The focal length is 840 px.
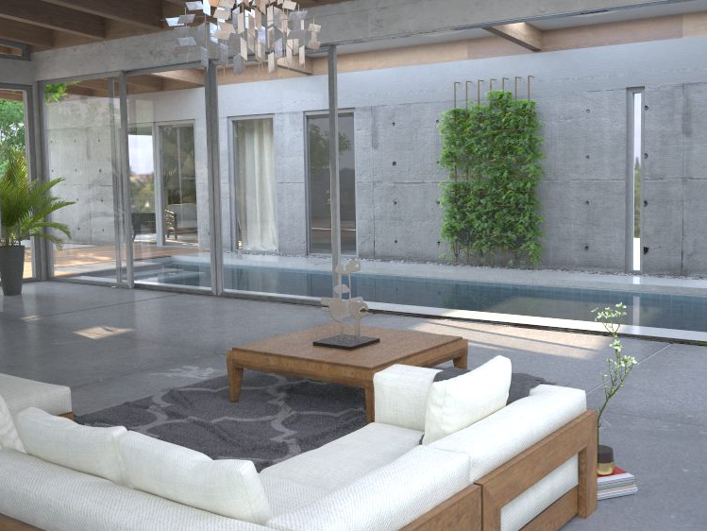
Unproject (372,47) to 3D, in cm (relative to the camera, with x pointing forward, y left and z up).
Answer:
(1319, -30, 345)

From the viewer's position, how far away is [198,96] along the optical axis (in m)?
9.88

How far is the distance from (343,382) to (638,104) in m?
7.81

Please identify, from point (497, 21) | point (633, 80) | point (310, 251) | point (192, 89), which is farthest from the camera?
point (633, 80)

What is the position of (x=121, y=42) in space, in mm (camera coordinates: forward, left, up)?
(10381, 2848, 2746)

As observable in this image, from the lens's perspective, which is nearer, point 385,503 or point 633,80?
point 385,503

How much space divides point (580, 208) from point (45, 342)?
284 inches

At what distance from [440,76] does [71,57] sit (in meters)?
5.23

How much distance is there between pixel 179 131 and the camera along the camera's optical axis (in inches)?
399

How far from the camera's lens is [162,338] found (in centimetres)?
742

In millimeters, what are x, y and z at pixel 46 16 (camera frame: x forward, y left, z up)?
(9902, 3576, 2907)

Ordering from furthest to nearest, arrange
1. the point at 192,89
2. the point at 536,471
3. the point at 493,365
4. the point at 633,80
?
the point at 633,80, the point at 192,89, the point at 493,365, the point at 536,471

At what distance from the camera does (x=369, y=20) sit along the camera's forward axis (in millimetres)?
8122

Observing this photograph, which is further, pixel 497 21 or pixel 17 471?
pixel 497 21

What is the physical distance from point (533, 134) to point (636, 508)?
28.5 feet

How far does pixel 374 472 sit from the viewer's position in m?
2.47

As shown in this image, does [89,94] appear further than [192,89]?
Yes

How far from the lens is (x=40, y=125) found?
38.3 feet

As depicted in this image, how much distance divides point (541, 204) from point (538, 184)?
0.31 metres

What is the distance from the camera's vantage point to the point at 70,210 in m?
11.5

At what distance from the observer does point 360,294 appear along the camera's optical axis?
1028 centimetres

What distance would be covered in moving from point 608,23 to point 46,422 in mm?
10145

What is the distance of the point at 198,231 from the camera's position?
33.1ft
